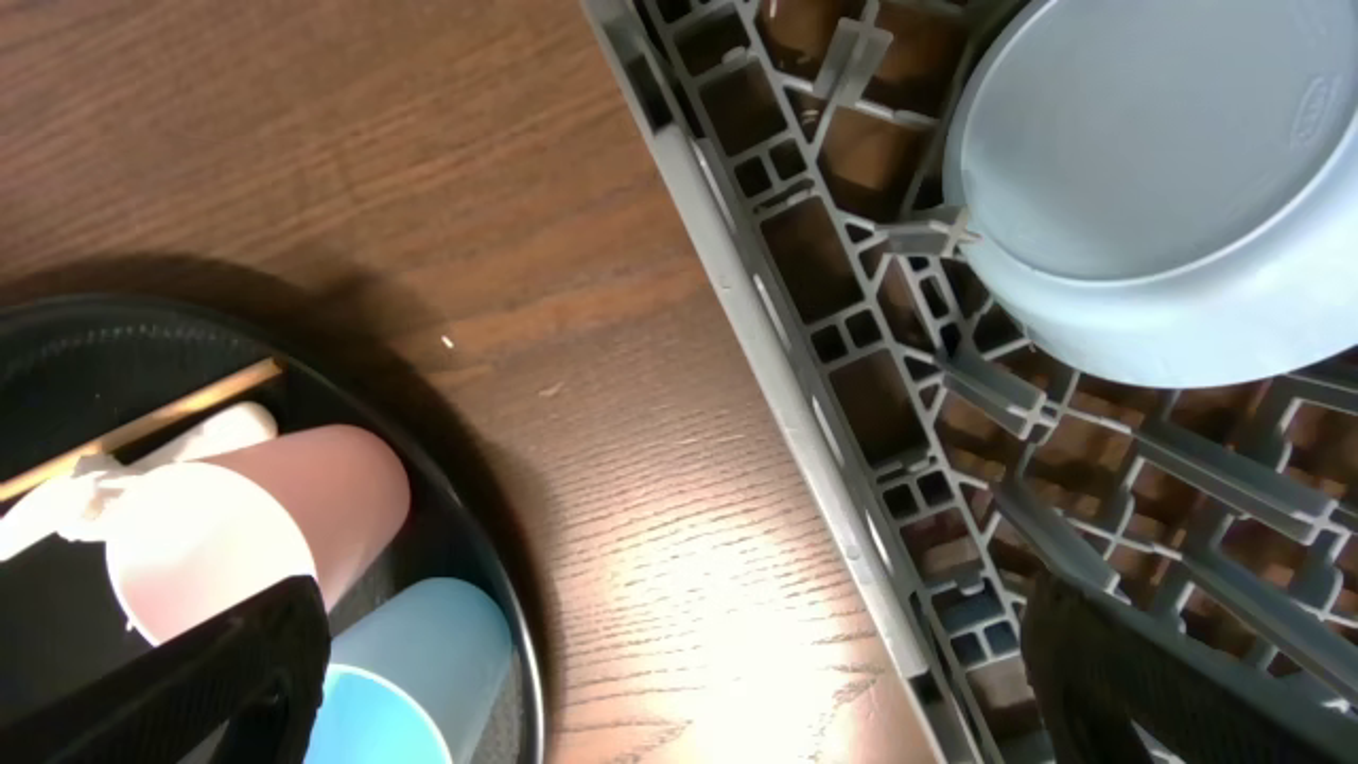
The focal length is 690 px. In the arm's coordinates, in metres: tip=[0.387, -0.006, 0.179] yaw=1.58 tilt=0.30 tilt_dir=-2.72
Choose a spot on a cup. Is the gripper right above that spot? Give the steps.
Cup: pixel (266, 512)
Where the gripper would land: (732, 393)
Gap right in the picture ~ -0.143 m
Gap up in the picture ~ -0.028 m
Picture right, in the arm's axes = (cos(yaw), sin(yaw)) = (cos(1.58), sin(1.58)) = (-0.009, 1.000)
Picture up, in the arm's axes = (-sin(yaw), cos(yaw)) = (-1.000, -0.009)
Move = gap right * picture right + gap up * picture up = -0.143 * (-0.009, 1.000) + (-0.028) * (-1.000, -0.009) = (0.029, -0.143) m
Goal = tip + move = (0.387, -0.006) + (0.029, -0.143) = (0.416, -0.149) m
Length of the move = sqrt(0.029**2 + (-0.143)**2) = 0.146 m
Lined up (within 0.02 m)? 0.146 >= 0.02, so no
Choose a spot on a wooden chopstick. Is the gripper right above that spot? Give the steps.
Wooden chopstick: pixel (266, 370)
Where the gripper would land: (732, 393)
Gap right in the picture ~ -0.196 m
Gap up in the picture ~ 0.006 m
Picture right, in the arm's axes = (cos(yaw), sin(yaw)) = (cos(1.58), sin(1.58)) = (-0.009, 1.000)
Picture up, in the arm's axes = (-sin(yaw), cos(yaw)) = (-1.000, -0.009)
Move = gap right * picture right + gap up * picture up = -0.196 * (-0.009, 1.000) + 0.006 * (-1.000, -0.009) = (-0.004, -0.196) m
Goal = tip + move = (0.387, -0.006) + (-0.004, -0.196) = (0.383, -0.202) m
Length of the move = sqrt((-0.004)**2 + (-0.196)**2) = 0.196 m
Lined up (within 0.02 m)? 0.196 >= 0.02, so no
